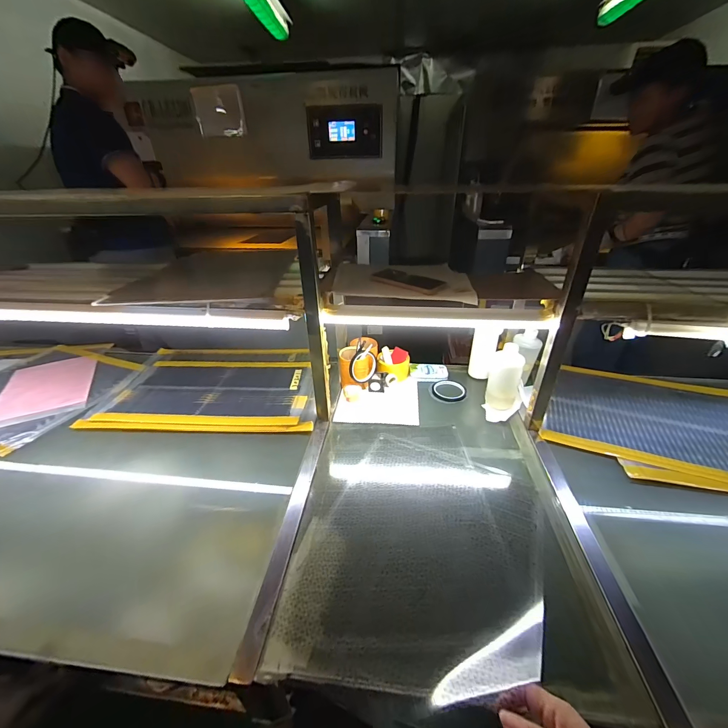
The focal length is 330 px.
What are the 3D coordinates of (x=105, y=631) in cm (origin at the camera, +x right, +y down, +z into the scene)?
(-41.9, 43.5, 53.1)

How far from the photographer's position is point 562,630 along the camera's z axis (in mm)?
454

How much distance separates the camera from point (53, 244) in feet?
6.44

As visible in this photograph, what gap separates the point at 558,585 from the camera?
49.5 centimetres

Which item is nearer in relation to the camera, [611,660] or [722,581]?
[611,660]

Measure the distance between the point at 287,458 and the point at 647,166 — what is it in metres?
1.81

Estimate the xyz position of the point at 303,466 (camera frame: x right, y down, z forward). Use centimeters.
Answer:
(-13.2, 22.3, 70.9)

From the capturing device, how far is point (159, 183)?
1.42 metres

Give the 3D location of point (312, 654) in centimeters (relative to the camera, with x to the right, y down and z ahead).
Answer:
(-6.8, 38.3, 43.0)

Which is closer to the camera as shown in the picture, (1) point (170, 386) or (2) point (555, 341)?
(2) point (555, 341)

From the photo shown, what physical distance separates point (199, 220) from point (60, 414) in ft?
4.16

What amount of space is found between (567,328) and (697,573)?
0.61 meters

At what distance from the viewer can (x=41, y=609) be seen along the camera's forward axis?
1.644 ft

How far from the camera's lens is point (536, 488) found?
2.127 feet

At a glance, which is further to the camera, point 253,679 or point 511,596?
point 511,596

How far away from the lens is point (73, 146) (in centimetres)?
143.3

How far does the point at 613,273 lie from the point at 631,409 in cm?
36.8

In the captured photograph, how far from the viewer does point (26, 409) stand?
0.91 metres

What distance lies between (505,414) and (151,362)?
1118mm

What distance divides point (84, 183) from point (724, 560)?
2514 millimetres

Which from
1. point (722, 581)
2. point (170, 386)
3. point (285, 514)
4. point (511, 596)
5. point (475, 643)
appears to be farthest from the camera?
point (170, 386)

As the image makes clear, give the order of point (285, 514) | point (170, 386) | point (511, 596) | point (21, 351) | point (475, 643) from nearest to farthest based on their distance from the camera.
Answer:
point (475, 643), point (511, 596), point (285, 514), point (170, 386), point (21, 351)

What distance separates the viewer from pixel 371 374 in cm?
94.5
